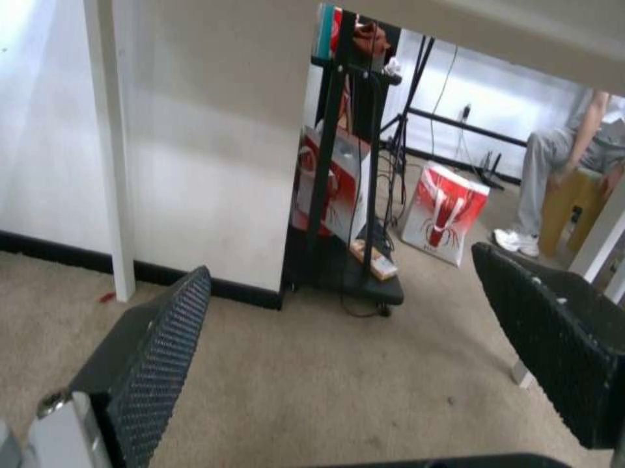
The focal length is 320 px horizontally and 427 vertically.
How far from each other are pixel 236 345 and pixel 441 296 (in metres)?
0.849

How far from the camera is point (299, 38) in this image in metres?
0.733

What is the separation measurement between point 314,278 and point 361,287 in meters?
0.162

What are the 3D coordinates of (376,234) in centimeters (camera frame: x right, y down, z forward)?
(26.5, -1.9, 132.9)

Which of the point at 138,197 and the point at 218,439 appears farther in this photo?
the point at 138,197

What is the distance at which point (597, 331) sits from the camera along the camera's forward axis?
0.229 ft

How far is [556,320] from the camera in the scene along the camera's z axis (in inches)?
3.06

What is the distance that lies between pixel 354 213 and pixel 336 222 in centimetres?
10.3

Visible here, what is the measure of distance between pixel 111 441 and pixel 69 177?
3.294ft

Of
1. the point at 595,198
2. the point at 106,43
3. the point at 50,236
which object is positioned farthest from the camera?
the point at 595,198

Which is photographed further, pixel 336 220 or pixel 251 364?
pixel 336 220

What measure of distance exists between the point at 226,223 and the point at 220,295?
0.184m

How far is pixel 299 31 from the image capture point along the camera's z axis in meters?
0.727

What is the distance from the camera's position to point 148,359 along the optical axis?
0.077 m

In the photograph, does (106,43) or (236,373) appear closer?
(106,43)

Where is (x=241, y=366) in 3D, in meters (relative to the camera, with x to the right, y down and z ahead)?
(-0.187, 0.247, 0.817)

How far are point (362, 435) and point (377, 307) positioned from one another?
0.427m

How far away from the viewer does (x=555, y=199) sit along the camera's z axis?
186.7 cm

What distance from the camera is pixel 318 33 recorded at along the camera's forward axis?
0.910m

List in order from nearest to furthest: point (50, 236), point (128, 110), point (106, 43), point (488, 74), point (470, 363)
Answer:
point (106, 43) → point (128, 110) → point (50, 236) → point (470, 363) → point (488, 74)

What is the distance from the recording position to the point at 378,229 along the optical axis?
4.526 feet

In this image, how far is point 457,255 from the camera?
4.884 feet

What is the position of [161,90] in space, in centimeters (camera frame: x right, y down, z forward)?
(-37.6, -27.7, 76.5)
